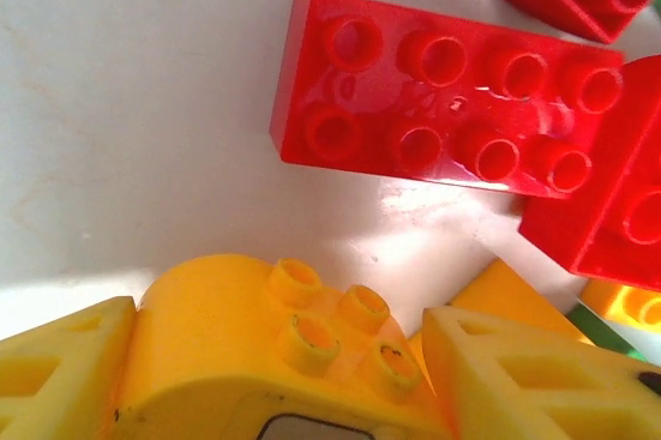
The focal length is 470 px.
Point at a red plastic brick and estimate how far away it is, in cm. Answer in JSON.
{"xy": [392, 91], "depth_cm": 8.6}
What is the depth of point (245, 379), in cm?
6.4
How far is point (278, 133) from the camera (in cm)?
9.3
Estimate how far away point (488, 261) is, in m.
0.124
